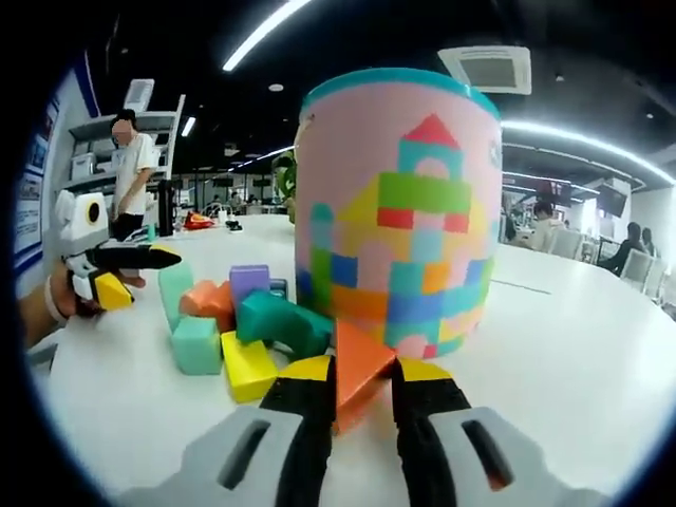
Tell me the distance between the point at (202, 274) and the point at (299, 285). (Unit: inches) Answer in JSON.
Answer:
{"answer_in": 8.8}
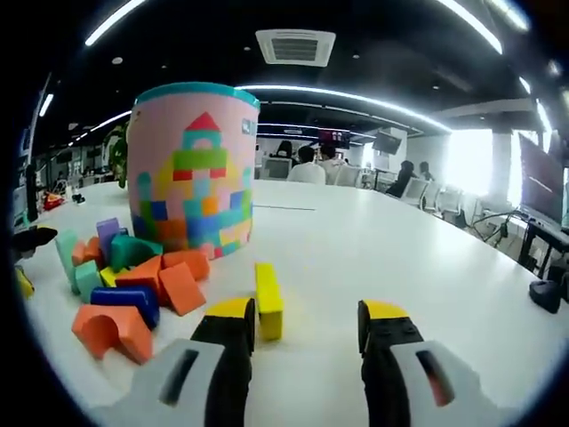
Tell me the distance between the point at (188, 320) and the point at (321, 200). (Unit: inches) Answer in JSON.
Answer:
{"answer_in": 20.0}
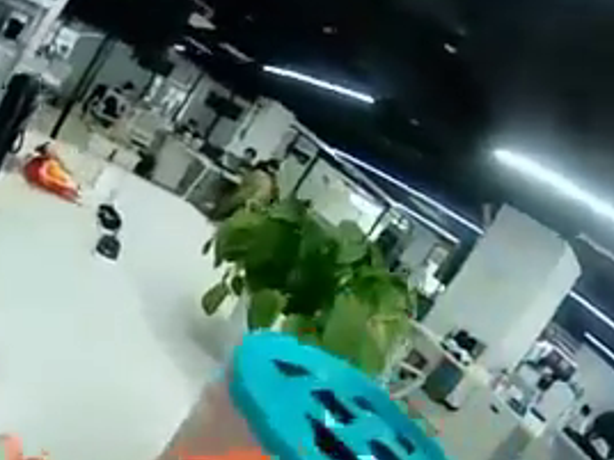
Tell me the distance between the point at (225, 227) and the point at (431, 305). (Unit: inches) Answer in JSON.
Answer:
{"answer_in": 196.2}
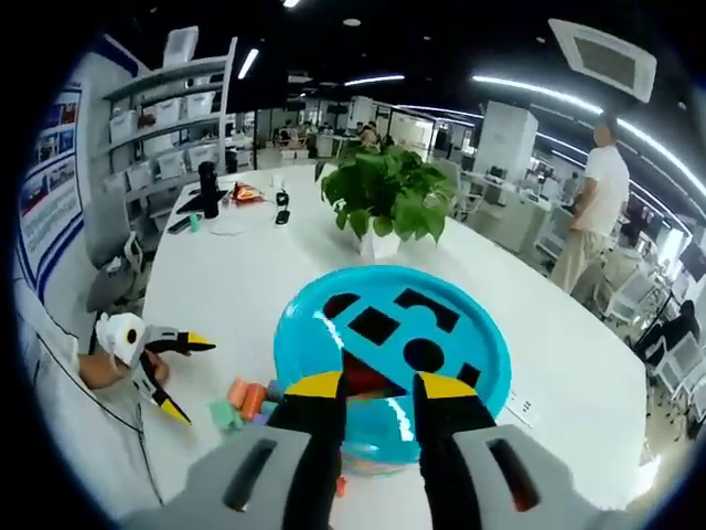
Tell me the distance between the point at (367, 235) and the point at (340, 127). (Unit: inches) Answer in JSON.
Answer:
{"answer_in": 227.3}
